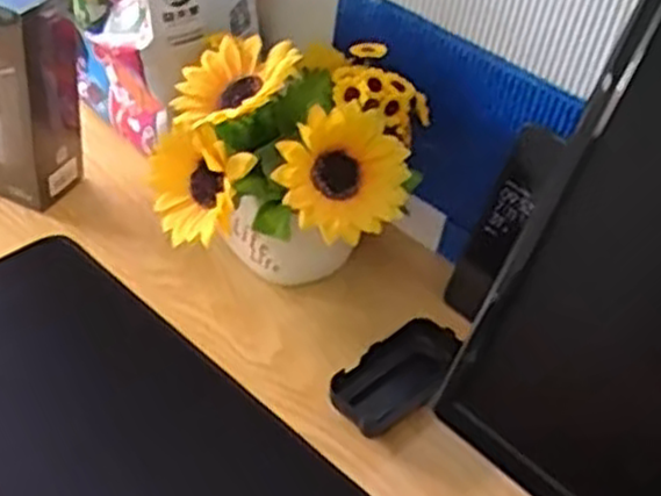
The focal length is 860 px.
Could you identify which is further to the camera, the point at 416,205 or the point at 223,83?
the point at 416,205

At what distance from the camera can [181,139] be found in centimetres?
60.8

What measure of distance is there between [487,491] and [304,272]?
218 millimetres

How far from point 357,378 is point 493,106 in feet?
0.74

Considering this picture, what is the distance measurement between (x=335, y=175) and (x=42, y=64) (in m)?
0.27

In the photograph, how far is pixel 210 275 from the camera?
695mm

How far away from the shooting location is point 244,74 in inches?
24.54

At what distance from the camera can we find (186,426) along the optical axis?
70.7 cm

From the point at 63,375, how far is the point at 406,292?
28.2cm

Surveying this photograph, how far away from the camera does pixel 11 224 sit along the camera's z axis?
0.70 m

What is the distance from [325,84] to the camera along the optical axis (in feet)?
2.16

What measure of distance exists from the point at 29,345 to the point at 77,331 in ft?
0.12

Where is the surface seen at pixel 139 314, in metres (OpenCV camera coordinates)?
(-0.148, 0.052, 0.662)

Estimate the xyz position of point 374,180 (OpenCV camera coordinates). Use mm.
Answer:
(30, -47, 595)

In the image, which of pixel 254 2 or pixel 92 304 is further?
pixel 254 2

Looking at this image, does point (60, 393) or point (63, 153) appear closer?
point (60, 393)

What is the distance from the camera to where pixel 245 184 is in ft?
2.02

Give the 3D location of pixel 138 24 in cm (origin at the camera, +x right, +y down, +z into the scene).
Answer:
(-15.5, -18.1, 68.9)

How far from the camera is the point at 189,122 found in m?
0.60

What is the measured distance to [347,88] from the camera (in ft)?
2.05

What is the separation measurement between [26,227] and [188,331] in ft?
0.58
